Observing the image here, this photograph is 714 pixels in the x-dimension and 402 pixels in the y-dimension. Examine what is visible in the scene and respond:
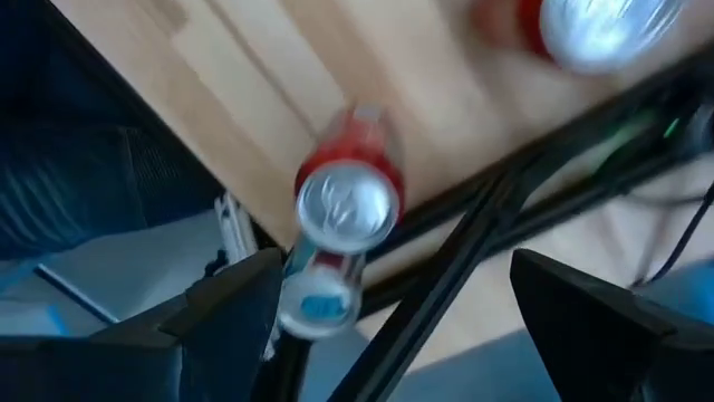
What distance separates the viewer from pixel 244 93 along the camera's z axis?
294 millimetres

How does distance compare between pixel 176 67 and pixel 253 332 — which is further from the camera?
pixel 176 67

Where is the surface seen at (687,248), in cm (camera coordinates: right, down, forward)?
(30.0, 4.2, 33.1)

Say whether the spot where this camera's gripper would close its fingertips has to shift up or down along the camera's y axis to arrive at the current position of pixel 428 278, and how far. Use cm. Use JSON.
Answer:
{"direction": "down", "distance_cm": 3.1}

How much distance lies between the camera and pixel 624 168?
0.284m

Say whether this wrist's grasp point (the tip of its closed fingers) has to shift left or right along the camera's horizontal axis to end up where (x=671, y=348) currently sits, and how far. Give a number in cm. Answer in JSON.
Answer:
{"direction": "right", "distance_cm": 3.9}

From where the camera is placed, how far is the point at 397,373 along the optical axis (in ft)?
0.715

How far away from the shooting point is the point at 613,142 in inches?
11.18

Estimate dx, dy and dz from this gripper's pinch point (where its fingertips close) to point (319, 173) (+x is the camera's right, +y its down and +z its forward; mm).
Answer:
(-32, -34, 82)

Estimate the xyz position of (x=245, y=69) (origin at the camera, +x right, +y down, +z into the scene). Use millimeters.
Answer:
(-90, -104, 284)

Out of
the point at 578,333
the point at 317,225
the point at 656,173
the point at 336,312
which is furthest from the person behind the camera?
the point at 656,173

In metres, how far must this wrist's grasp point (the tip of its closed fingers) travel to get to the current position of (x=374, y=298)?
0.271

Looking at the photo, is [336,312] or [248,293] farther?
[336,312]

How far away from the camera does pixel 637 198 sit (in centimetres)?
31.2

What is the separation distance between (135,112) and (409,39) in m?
0.237

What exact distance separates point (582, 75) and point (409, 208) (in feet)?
0.554

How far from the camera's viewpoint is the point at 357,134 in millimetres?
213

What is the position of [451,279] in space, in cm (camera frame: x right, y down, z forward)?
(6.0, 5.1, 23.9)

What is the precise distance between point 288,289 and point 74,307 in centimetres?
122.2

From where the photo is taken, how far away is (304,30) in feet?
0.875

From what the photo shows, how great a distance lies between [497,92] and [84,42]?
325mm

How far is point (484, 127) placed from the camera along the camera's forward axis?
0.292m

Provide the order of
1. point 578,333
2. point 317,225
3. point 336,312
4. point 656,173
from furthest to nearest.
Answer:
point 656,173 > point 336,312 > point 317,225 > point 578,333

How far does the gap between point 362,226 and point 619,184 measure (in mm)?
225

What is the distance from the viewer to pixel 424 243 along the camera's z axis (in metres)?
0.344

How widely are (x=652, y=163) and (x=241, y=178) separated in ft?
1.109

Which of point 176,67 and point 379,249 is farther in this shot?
point 379,249
